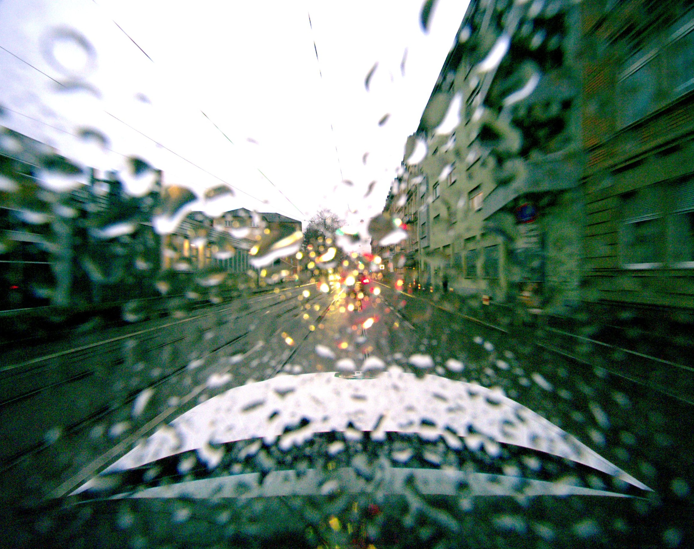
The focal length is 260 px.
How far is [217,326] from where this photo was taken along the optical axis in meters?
7.62

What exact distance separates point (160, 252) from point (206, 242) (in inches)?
219

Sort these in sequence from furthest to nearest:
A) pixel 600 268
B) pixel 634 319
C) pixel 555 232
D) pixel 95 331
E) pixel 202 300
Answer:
pixel 202 300 → pixel 555 232 → pixel 95 331 → pixel 600 268 → pixel 634 319

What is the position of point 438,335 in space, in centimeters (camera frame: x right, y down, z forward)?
(219, 155, 659)

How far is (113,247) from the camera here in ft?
46.3

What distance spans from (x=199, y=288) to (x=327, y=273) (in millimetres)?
53132

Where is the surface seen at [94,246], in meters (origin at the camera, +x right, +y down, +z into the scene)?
(-12.45, -1.28, 12.55)

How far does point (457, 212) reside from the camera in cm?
1727

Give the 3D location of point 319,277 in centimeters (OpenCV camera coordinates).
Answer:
(-779, 111, 6162)

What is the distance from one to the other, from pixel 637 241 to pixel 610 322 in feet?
7.33

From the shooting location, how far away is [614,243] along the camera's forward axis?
6.87 m

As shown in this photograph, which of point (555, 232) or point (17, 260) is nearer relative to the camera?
point (555, 232)

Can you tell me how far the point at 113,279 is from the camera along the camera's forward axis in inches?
557

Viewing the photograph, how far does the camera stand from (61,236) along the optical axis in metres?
11.5

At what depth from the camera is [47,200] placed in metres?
11.6

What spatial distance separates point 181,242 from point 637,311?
2416cm

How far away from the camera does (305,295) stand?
19076 millimetres

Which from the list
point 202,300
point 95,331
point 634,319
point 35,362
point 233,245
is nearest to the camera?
point 35,362

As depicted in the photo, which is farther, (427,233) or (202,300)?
(427,233)

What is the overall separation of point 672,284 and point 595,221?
241 cm

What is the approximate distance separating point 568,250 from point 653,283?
8.37ft

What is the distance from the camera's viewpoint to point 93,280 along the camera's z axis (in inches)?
492

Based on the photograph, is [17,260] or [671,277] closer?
[671,277]
